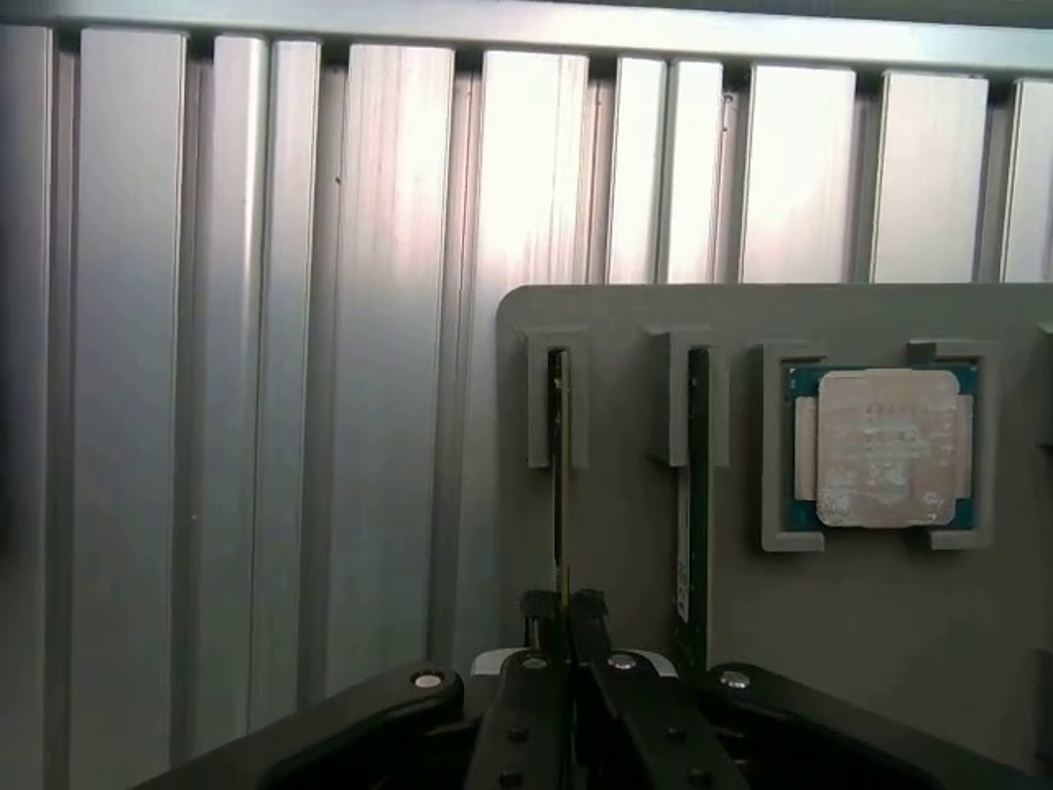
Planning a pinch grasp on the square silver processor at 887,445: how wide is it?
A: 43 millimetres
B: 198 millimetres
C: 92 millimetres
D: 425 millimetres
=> A
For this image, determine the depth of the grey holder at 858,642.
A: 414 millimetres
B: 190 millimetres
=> B
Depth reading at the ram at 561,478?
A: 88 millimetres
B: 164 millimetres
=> B
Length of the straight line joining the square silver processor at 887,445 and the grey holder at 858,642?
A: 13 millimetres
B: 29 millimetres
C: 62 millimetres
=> C
